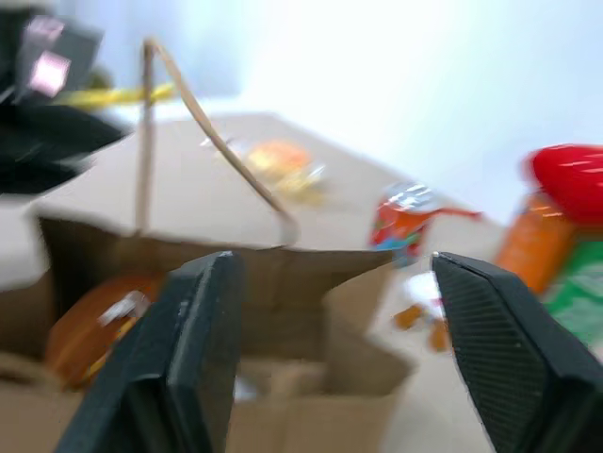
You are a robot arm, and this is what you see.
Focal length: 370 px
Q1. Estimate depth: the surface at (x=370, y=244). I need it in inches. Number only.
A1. 17.1

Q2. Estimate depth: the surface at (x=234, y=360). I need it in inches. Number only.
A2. 3.1

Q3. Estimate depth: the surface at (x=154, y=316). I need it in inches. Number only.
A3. 2.6

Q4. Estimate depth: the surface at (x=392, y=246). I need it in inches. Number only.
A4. 16.5

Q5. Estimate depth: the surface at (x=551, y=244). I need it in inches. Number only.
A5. 12.2

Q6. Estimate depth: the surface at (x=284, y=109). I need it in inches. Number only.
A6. 31.2

